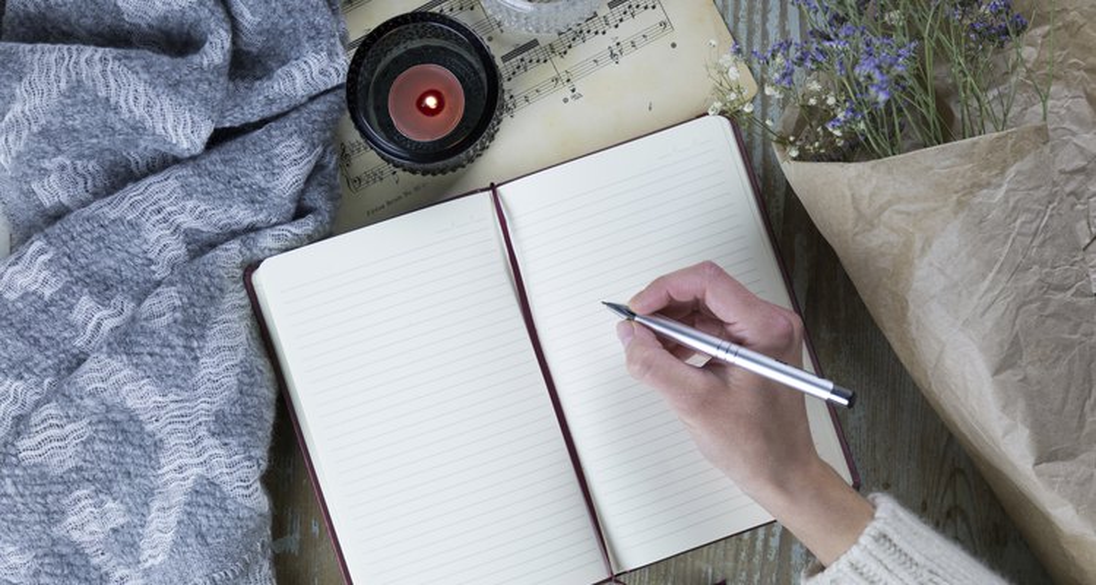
distance camera pixel 561,84
[centimetres] Roughly 78.2 cm from the viewpoint.
In this photo, does the glass candle holder seen at 424,92 lie less than 35 cm from the point the shot was taken from? True or false? False
depth from camera for the silver pen
[centimetres] 64.8 cm.
Measure the straight-line distance from the silver pen seen at 740,357 to the glass candle holder seen at 424,92. [centimetres] roughly 23.5 cm
How much distance lies between pixel 561,84 and pixel 69,492, point to point? [centimetres] Roughly 35.2 cm.
